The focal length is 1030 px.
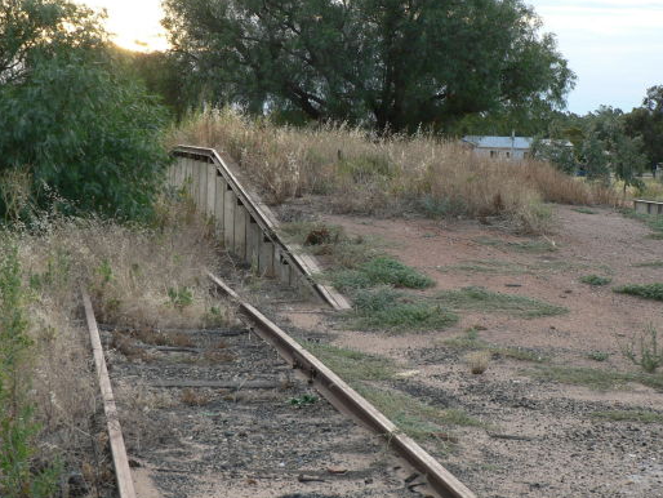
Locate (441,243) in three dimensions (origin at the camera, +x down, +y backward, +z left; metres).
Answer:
(-0.09, -15.92, -1.70)

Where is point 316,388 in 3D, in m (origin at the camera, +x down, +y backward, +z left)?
(1.07, -7.92, 0.11)

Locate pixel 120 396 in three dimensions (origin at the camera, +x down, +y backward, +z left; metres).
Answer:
(1.01, -7.05, 1.45)

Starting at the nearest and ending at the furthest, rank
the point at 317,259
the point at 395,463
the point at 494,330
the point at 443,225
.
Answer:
1. the point at 395,463
2. the point at 494,330
3. the point at 317,259
4. the point at 443,225

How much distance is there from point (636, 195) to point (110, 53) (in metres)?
22.5

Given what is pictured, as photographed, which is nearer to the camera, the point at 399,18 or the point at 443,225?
the point at 443,225

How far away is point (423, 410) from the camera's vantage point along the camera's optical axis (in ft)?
24.5

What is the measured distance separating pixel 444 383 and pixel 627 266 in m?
7.26

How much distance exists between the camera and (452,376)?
29.3ft

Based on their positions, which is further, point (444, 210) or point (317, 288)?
point (444, 210)

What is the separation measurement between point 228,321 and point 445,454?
4633 mm

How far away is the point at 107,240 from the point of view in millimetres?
12593

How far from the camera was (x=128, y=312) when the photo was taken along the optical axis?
10328mm

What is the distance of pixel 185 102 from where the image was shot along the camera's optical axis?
38.6 m

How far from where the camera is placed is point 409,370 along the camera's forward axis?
29.8 feet

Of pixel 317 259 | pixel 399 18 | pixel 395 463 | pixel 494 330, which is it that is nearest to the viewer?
pixel 395 463

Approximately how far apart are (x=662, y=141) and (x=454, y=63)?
50.2 metres

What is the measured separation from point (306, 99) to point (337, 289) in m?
24.7

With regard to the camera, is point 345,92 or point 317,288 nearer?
point 317,288

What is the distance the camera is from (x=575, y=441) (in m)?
6.96

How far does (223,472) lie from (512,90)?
34396mm

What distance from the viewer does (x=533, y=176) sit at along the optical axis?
21406 millimetres

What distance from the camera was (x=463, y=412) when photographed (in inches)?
298
